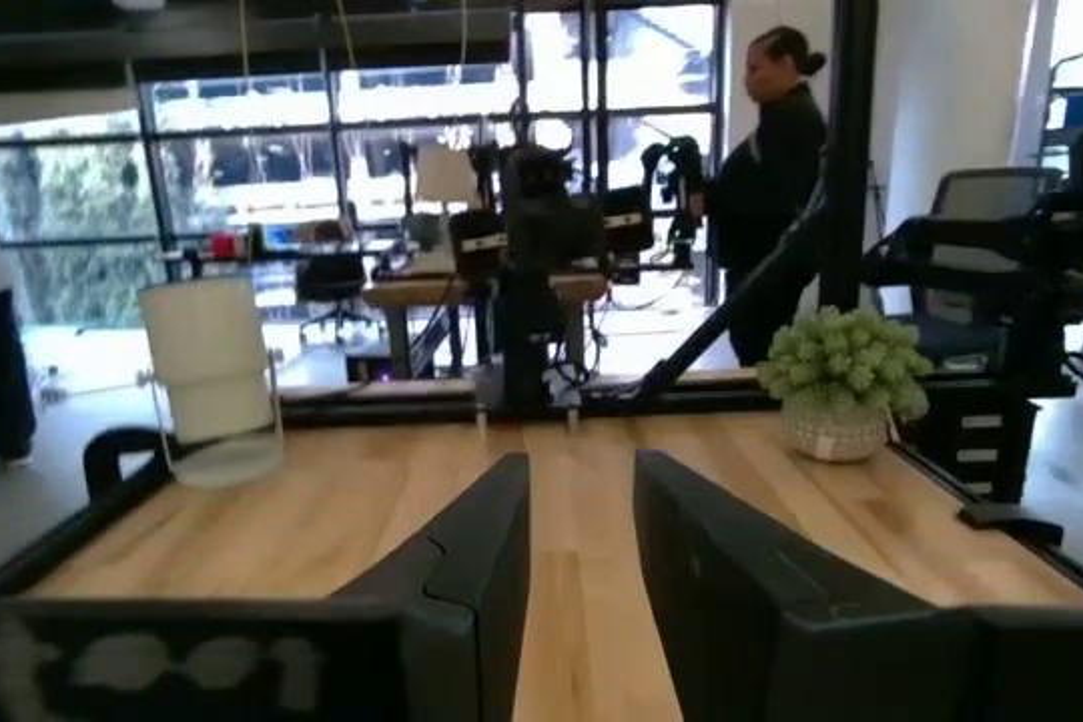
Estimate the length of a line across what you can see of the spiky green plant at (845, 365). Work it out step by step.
Real size ≈ 9.5 cm
Opposite edges: (841, 411), (851, 312)
Size in pixels = √((851 − 841)² + (411 − 312)²) = 100 px
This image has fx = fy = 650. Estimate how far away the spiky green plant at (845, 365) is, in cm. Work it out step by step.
Depth = focal length × real size / size in pixels = 650 × 9.5 / 100 = 61.8 cm
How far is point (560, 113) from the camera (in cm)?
410.5
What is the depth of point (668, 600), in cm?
8.8
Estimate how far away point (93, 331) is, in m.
4.387
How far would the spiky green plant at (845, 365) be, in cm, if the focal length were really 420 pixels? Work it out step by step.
Depth = focal length × real size / size in pixels = 420 × 9.5 / 100 = 39.9 cm
